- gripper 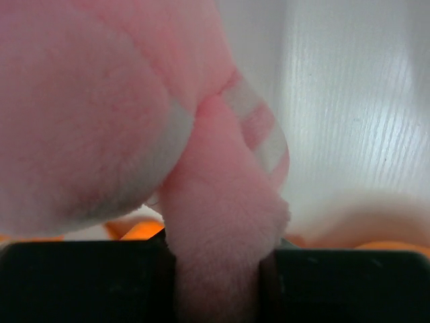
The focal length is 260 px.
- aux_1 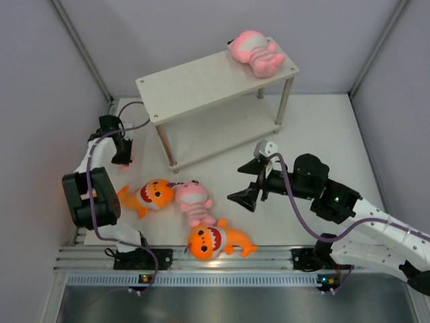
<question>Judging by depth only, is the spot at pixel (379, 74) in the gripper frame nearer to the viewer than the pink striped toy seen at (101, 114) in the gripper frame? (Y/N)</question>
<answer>N</answer>
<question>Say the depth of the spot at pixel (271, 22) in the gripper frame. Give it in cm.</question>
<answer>16.0 cm</answer>
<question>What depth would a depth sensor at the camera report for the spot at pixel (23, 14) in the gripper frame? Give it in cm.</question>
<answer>6.0 cm</answer>
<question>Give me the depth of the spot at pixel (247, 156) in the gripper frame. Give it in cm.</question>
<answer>7.9 cm</answer>
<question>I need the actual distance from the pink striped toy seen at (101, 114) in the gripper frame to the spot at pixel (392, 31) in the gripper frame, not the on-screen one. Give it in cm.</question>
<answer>17.1 cm</answer>
